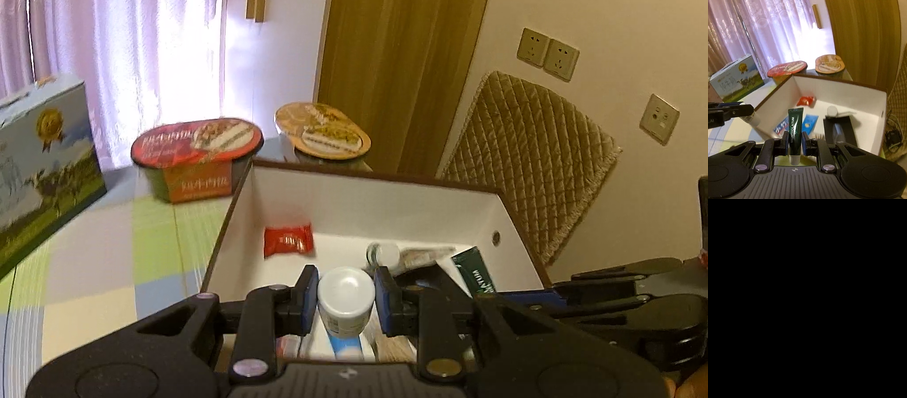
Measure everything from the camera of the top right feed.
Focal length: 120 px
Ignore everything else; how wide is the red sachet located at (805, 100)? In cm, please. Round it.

about 4 cm

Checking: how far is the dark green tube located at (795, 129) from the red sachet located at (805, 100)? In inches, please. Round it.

about 12 in

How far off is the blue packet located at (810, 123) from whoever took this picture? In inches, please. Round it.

about 15 in

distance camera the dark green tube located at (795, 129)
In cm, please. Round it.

about 14 cm

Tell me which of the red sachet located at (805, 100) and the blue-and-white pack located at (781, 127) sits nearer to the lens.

the blue-and-white pack

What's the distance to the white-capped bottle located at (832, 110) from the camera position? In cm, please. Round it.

about 34 cm

